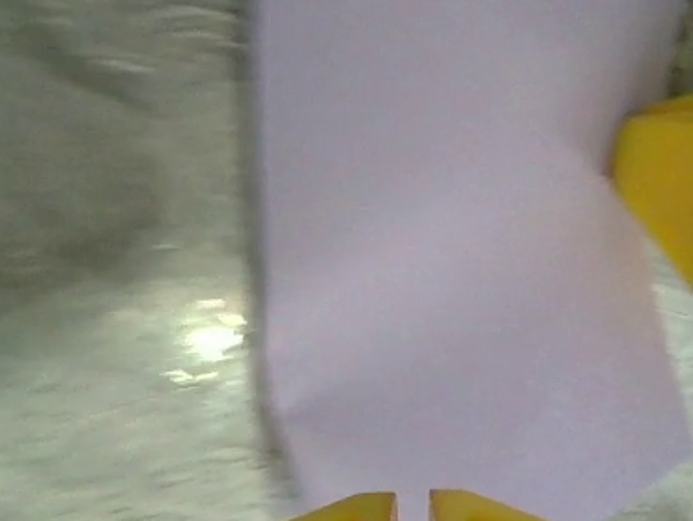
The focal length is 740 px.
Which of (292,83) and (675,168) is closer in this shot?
(292,83)

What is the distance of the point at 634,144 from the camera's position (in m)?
0.145

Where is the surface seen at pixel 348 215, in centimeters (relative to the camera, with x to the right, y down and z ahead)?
(0.0, -0.7, 11.9)

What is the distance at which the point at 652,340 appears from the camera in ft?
0.655

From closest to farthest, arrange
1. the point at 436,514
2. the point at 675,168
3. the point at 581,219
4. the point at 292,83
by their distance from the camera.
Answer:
the point at 436,514
the point at 292,83
the point at 675,168
the point at 581,219

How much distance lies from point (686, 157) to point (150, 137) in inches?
3.72

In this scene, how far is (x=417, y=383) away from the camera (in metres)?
0.149

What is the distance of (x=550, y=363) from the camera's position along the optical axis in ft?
0.576

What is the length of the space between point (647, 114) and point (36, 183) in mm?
115

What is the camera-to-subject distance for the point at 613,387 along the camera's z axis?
19.9 cm

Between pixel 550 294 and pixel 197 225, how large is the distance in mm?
89

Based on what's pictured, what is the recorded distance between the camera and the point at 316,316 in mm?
125

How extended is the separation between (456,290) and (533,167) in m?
0.028

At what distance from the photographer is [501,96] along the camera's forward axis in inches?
4.98

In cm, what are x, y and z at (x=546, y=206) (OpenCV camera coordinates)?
(4.1, -1.1, 14.7)

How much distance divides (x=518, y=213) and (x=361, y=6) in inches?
2.29

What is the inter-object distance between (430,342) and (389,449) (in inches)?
1.01

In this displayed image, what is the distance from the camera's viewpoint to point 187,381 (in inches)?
4.55

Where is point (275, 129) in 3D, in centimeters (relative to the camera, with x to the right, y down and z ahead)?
(-1.0, -1.8, 10.4)

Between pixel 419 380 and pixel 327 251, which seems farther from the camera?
pixel 419 380

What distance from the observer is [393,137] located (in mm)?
117

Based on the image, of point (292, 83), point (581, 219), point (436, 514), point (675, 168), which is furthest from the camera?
point (581, 219)

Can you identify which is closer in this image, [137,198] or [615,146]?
[137,198]
